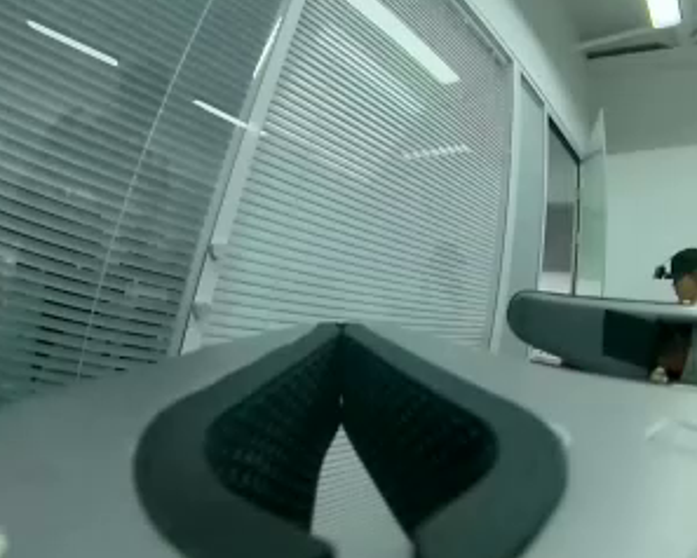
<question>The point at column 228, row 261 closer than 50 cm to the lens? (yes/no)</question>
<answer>no</answer>
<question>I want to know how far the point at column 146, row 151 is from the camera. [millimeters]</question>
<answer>547 mm or so.</answer>
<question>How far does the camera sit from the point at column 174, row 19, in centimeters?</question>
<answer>It's 51.6 cm away.</answer>
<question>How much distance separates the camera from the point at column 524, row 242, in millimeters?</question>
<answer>About 1818 mm from the camera.</answer>
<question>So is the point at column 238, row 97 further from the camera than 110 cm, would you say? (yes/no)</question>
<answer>no</answer>
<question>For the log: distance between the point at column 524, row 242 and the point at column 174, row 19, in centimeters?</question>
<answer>My estimate is 186.5 cm.</answer>
